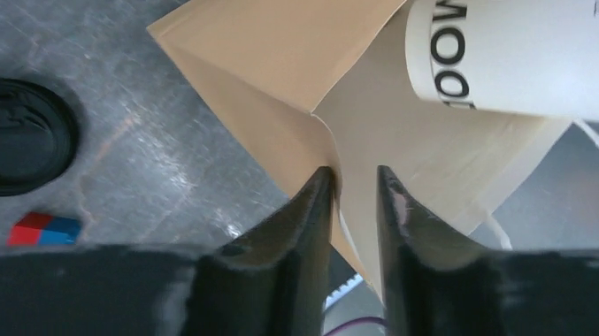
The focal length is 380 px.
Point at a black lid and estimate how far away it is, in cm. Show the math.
Pixel: (27, 127)
Edge pixels: (27, 82), (27, 191)
Apparent span = 191 - 82 = 109 px
Physical span ≈ 8.8 cm
Depth = focal length · physical span / apparent span = 380 · 8.8 / 109 = 30.7 cm
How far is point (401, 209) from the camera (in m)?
0.099
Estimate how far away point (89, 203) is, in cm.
35.1
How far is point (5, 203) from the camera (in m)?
0.327
